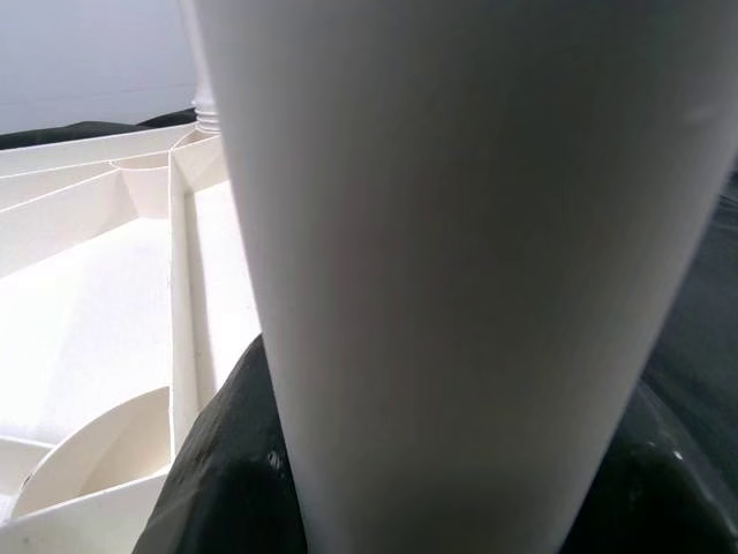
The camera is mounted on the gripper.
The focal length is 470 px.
viewer distance to pixel column 47, row 367	20.4 cm
pixel column 370, row 224 depth	4.6 cm
extra camera distance pixel column 44, row 523 compared to pixel column 592, row 85	6.4 cm
sensor-to-pixel column 260, row 411 distance	6.2 cm
range to pixel column 650, row 232	4.8 cm
